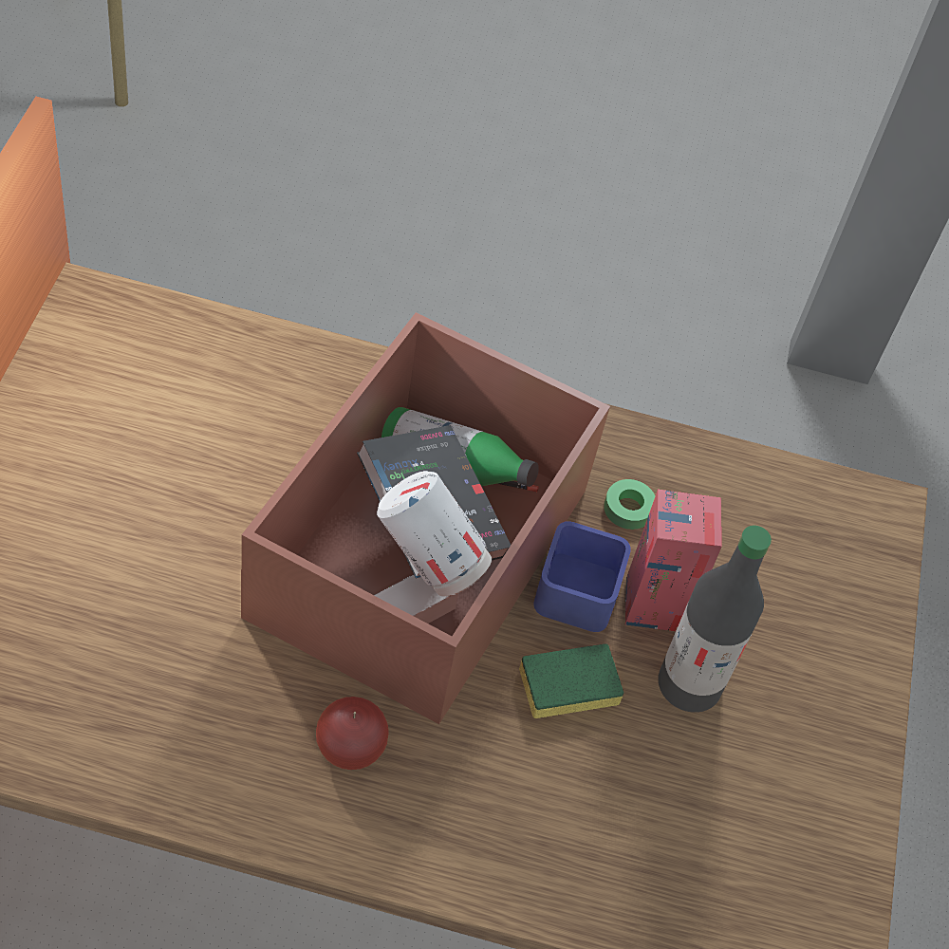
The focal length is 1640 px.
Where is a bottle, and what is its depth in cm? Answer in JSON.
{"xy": [716, 627], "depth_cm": 172.8}
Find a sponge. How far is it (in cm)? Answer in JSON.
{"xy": [570, 680], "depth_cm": 184.5}
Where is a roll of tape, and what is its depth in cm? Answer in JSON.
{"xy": [623, 513], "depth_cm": 200.2}
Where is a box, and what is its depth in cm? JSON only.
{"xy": [672, 558], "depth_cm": 181.2}
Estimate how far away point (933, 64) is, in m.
2.610
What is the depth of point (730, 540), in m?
2.021
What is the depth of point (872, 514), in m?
2.071
